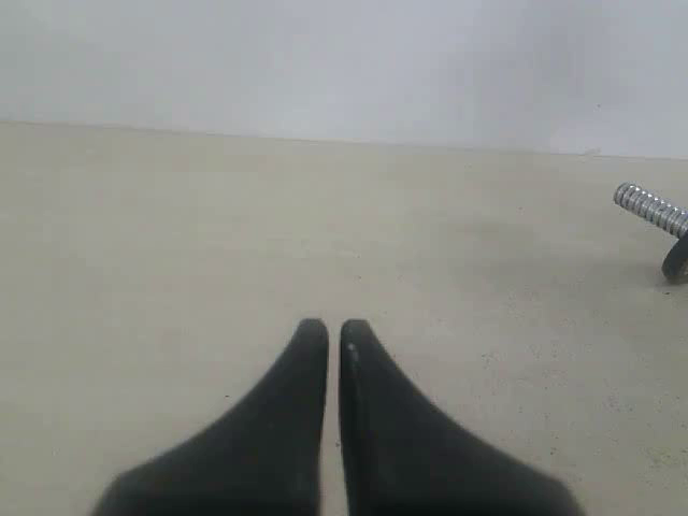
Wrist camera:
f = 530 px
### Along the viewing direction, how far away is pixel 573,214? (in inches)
Depth: 20.6 inches.

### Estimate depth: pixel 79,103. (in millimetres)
It's about 630 millimetres away.

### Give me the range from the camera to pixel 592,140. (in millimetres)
Close to 669 millimetres.

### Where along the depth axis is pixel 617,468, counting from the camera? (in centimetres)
Somewhere near 29.4 centimetres.

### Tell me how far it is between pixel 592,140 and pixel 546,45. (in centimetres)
They're about 14.2 centimetres apart.

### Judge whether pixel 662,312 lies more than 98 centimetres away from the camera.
No.

